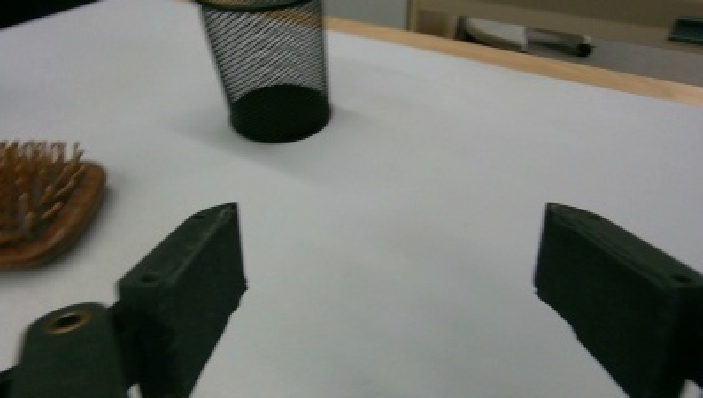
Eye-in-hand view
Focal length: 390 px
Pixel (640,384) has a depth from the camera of 69 mm.
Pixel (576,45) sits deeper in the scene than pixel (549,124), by 1511 mm.
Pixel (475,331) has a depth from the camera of 174 mm.
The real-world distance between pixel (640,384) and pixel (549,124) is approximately 265 mm.
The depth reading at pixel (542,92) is 334 mm.
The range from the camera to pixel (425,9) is 1400 mm.
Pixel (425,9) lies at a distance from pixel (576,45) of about 896 mm.
